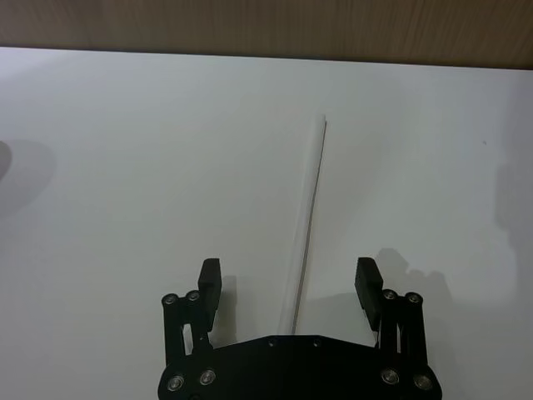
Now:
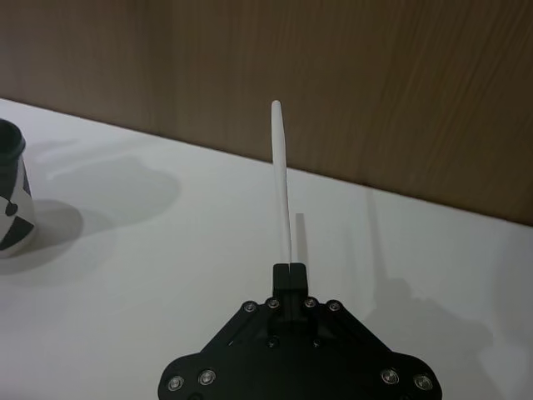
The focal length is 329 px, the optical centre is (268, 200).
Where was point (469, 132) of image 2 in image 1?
[467, 15]
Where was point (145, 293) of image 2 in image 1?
[114, 238]
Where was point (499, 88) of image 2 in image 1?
out of view
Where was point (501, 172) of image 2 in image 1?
[506, 61]
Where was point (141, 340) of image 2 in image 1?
[115, 287]
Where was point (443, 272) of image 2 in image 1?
[450, 172]
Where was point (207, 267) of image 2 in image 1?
[183, 201]
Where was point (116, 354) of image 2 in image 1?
[87, 306]
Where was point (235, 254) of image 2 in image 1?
[213, 184]
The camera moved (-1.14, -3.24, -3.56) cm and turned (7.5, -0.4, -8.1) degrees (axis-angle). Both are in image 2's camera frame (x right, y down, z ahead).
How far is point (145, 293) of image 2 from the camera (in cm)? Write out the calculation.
Same point in image 1: (114, 238)
Lens distortion: small
With the camera's turn undone = (114, 238) rotated by (-7.5, 0.4, 8.1) degrees = (107, 260)
Shift in x = 107 - 145 = -38 px
Pixels from centre = 107 - 268 = -161 px
Depth = (focal length * move right - pixels from centre * move ahead) / shift = (329 * (-1.14) - (-161) * (-3.56)) / (-38) = (-375.06 - 573.16) / (-38) = -948.22 / (-38) = 25.0 cm
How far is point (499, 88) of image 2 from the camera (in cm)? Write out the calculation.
Same point in image 1: out of view, so can't triangulate
Depth by eye ≈ 33.8 cm
